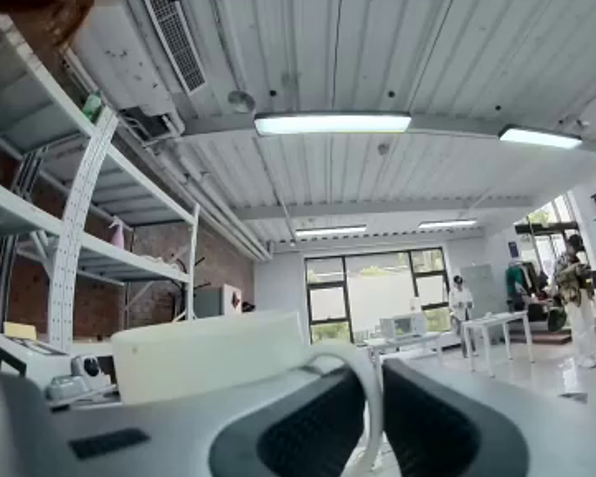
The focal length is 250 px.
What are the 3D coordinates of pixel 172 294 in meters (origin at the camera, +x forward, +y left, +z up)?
(2.694, 1.382, -0.596)

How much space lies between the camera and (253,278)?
5.600m

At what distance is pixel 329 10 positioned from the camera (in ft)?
4.342

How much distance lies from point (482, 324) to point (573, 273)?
1.335 m

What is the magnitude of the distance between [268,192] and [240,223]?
0.644 metres

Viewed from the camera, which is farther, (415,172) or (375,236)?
(375,236)

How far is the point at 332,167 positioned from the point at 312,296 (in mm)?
3005

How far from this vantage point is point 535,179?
2948 millimetres

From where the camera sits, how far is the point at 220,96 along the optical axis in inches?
82.64

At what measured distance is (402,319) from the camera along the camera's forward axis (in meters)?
2.530

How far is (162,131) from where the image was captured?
2021mm

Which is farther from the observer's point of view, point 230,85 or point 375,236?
point 375,236

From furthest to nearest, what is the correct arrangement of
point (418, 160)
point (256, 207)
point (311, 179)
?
point (256, 207)
point (311, 179)
point (418, 160)

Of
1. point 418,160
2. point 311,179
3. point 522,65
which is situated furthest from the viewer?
point 311,179

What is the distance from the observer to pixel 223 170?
320.2cm

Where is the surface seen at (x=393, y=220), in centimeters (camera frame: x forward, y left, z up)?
(462.7, -186.9, 36.5)

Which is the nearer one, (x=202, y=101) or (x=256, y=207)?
(x=202, y=101)

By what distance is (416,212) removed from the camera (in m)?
3.924

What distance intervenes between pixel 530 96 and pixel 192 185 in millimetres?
3718

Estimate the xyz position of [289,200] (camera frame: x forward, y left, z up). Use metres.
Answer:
(3.986, 0.140, 0.600)

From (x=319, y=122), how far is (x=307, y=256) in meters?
3.876

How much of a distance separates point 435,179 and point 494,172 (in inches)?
39.00

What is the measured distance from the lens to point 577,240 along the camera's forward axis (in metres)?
1.710
